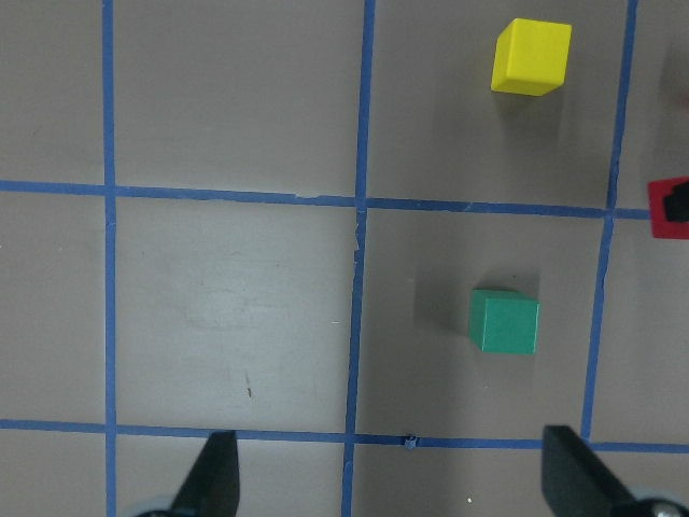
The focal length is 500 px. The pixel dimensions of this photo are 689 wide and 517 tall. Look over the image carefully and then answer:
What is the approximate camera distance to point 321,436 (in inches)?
19.84

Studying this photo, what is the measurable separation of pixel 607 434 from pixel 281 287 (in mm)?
364

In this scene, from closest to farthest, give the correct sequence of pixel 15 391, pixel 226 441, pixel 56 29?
1. pixel 226 441
2. pixel 56 29
3. pixel 15 391

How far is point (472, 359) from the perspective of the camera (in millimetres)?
497

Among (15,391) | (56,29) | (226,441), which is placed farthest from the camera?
(15,391)

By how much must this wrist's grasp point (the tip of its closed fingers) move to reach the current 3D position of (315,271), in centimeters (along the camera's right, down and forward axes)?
(-4.3, -4.6, 32.5)

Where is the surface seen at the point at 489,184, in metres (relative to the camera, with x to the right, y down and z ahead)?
(0.135, -0.072, 0.477)

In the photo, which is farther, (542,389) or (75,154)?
(542,389)

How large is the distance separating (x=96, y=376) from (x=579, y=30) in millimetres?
569

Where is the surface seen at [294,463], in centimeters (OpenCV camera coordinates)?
(-5.4, 20.7, 50.8)

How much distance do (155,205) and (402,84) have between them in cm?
25.9

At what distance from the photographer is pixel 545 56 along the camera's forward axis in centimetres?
41.6

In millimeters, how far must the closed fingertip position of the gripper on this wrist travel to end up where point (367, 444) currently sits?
369

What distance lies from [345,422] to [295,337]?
3.97 inches

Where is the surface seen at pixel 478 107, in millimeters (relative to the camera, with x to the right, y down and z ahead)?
(123, -144, 468)

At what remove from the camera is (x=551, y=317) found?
1.619 ft

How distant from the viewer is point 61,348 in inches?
19.28

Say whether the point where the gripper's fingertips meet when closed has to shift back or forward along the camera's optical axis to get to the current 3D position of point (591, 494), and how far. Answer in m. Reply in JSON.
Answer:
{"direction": "back", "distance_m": 0.046}

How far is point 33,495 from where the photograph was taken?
1.665 ft

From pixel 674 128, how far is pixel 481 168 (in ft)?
0.615

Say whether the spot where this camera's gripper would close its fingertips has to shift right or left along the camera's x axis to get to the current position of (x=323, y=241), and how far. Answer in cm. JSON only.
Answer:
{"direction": "left", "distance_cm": 3.5}

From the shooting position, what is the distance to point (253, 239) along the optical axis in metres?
0.480

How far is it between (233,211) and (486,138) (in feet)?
0.819

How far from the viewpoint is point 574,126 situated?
472 mm

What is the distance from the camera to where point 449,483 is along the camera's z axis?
20.19 inches

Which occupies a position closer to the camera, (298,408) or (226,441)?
(226,441)

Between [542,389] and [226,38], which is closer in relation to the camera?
[226,38]
